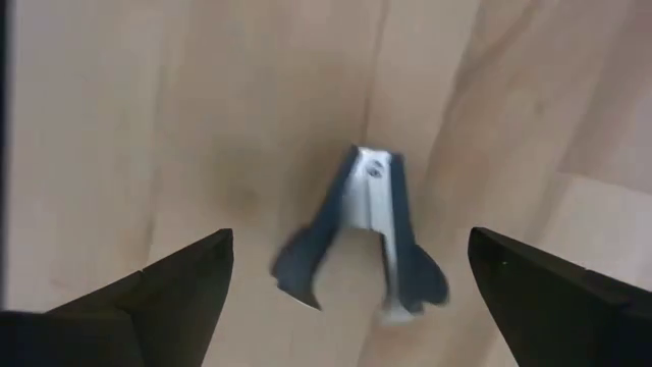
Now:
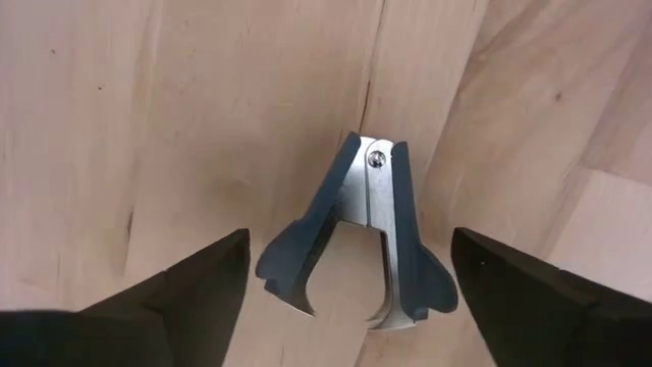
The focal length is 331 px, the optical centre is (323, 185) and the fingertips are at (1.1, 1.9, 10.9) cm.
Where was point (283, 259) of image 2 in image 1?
[293, 260]
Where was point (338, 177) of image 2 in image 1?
[341, 187]
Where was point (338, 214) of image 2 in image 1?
[342, 219]
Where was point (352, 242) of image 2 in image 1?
[355, 244]
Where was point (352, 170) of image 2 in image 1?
[354, 180]
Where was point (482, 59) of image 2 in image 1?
[469, 77]
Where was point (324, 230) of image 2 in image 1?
[329, 234]
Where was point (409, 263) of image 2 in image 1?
[405, 261]
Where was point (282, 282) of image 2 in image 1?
[292, 281]
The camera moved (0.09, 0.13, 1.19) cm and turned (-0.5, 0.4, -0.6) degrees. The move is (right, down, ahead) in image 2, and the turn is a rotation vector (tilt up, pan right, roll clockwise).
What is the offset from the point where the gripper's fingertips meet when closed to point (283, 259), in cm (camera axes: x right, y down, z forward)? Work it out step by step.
In image 1: (293, 260)
Lens distortion: small
With the camera's turn undone = (293, 260) rotated by (0.5, -0.4, 0.6) degrees = (290, 257)
Disparity in x = 290 - 283 = 7 px, too small to triangulate
Depth ≈ 9.4 cm
Right of the camera = (x - centre x) * depth / focal length = (283 - 323) * 9.4 / 331 = -1.1 cm
Down from the camera = (y - centre y) * depth / focal length = (259 - 185) * 9.4 / 331 = 2.1 cm
Offset = (right, down, depth) - fingertips = (-1.1, 2.1, 9.4) - (1.1, 1.9, 10.9) = (-2.2, 0.2, -1.5) cm
Would closing now pinch that exact spot? maybe
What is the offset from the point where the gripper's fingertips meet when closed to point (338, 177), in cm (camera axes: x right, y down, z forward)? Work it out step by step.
In image 1: (341, 187)
Lens distortion: small
With the camera's turn undone = (341, 187) rotated by (0.5, -0.4, 0.6) degrees = (339, 184)
Disparity in y = 184 - 177 = 7 px, too small to triangulate
Depth ≈ 9.8 cm
Right of the camera = (x - centre x) * depth / focal length = (338 - 323) * 9.8 / 331 = 0.4 cm
Down from the camera = (y - centre y) * depth / focal length = (177 - 185) * 9.8 / 331 = -0.2 cm
Offset = (right, down, depth) - fingertips = (0.4, -0.2, 9.8) - (1.1, 1.9, 10.9) = (-0.7, -2.1, -1.1) cm
Would closing now pinch that exact spot? no
